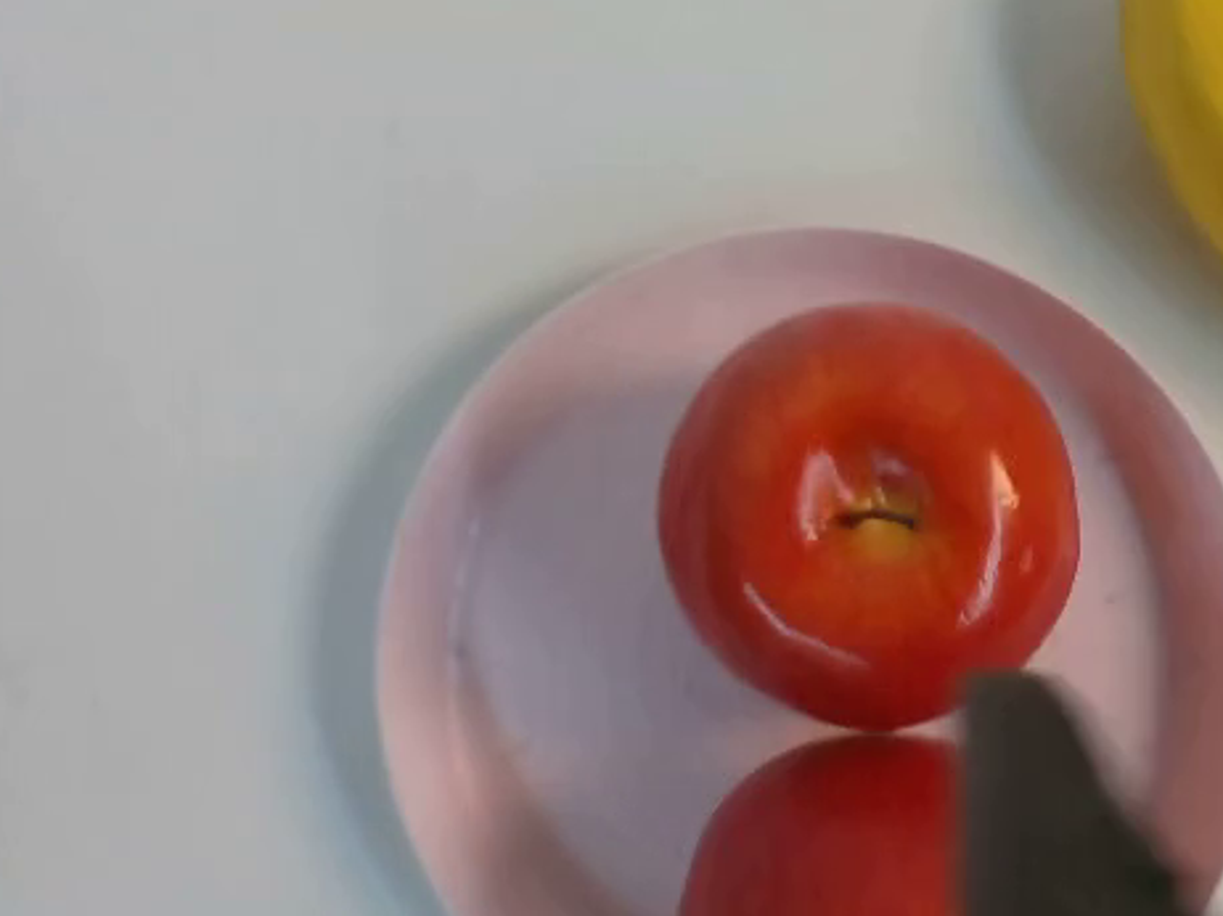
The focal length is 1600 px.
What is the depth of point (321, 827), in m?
0.363
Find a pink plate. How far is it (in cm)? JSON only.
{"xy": [570, 737], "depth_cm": 35.5}
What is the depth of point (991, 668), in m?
0.284
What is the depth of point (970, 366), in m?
0.285
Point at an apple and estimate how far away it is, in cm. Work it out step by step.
Pixel: (869, 506)
Edges: (691, 620), (1044, 406)
Size in pixels = √((1044 − 691)² + (620 − 406)²) = 413 px
Real size ≈ 7.5 cm
Distance = focal length × real size ÷ size in pixels = 1600 × 7.5 ÷ 413 = 29.1 cm
